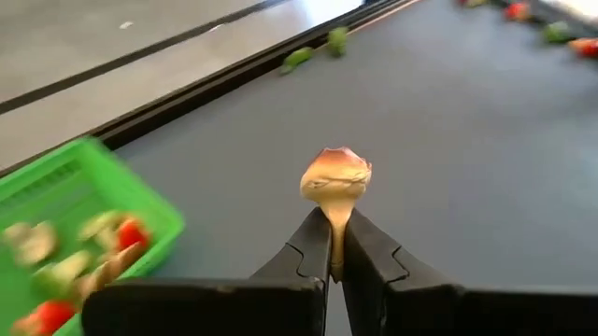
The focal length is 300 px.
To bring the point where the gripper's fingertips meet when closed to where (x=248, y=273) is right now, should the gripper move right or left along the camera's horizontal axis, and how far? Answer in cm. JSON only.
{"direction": "left", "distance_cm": 5.5}

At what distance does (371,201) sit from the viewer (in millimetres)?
305

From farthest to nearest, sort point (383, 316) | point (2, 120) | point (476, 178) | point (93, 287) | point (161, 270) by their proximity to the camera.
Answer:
1. point (2, 120)
2. point (476, 178)
3. point (161, 270)
4. point (93, 287)
5. point (383, 316)

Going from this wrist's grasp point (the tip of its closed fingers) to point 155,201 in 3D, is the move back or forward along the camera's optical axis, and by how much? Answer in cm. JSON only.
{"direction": "forward", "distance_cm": 10.8}

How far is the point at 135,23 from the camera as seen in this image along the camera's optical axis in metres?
1.735

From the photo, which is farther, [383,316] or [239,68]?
[239,68]

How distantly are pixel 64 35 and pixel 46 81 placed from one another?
370mm

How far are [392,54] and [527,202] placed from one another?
0.260 metres

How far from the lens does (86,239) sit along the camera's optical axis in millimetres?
242

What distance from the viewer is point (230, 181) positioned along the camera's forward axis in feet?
0.979

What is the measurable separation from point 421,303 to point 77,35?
2149 millimetres

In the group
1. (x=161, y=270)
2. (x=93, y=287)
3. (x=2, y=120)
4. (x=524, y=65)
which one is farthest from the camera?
(x=2, y=120)

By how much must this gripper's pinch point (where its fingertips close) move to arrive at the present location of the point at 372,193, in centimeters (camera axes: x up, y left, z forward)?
(-0.4, -6.2, 20.0)

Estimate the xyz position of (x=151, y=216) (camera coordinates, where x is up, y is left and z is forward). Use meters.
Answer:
(-0.034, 0.114, 0.229)

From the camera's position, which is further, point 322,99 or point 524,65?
point 524,65

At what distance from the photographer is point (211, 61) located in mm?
1527

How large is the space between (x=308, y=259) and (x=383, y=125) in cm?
31.8

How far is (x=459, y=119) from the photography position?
0.384m

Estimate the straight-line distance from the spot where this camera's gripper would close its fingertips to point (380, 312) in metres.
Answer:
0.054

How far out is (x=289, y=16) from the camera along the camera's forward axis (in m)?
1.849

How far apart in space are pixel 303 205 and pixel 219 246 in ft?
0.281

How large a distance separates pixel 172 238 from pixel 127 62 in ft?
5.406

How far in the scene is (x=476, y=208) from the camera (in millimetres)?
315

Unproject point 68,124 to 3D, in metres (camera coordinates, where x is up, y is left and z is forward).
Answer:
(0.193, 0.970, 1.245)

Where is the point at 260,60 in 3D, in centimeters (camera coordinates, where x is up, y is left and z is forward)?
(13.8, 5.2, 37.5)

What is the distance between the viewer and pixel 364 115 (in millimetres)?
368
